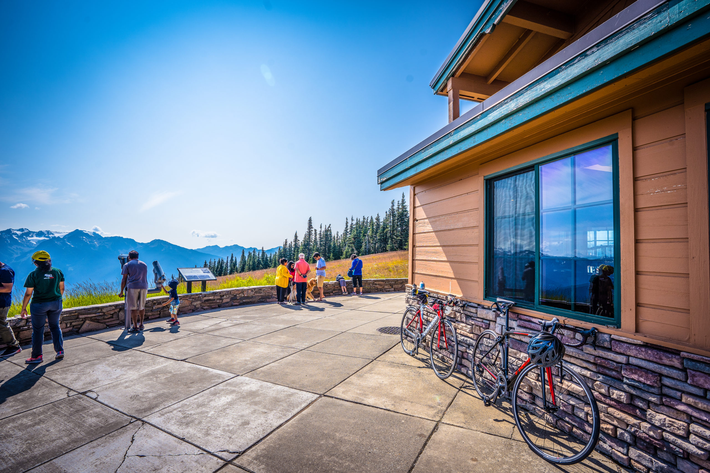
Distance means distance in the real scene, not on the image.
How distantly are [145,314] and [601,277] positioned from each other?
9.71 m

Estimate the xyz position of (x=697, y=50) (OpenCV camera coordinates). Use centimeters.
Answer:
(226, -123, 204)

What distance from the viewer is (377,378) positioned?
432 cm

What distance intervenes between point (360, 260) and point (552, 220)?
913 centimetres

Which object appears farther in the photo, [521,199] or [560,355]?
[521,199]

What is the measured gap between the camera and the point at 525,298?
3906 millimetres

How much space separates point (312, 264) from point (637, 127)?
1928 inches

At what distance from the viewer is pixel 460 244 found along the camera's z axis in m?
5.01

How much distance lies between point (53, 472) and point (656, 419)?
15.5 ft

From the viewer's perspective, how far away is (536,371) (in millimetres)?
3074

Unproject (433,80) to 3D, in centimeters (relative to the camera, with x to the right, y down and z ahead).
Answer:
(161, -321, 636)

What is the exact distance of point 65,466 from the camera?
2557mm

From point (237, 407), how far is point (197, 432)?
541 millimetres

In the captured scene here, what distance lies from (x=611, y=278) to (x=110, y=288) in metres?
11.7

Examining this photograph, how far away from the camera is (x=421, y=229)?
6223 millimetres

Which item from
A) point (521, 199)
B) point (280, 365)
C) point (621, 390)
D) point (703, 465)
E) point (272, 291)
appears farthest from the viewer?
point (272, 291)

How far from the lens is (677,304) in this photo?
2396 millimetres

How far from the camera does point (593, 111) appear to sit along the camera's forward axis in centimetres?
295

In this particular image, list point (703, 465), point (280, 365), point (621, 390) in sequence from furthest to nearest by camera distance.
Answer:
point (280, 365), point (621, 390), point (703, 465)

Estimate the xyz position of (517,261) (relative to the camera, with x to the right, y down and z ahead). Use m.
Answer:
(2.14, 0.33, 4.07)

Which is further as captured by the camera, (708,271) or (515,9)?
(515,9)

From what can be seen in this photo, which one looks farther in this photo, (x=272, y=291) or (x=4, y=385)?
(x=272, y=291)

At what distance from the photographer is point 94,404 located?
142 inches
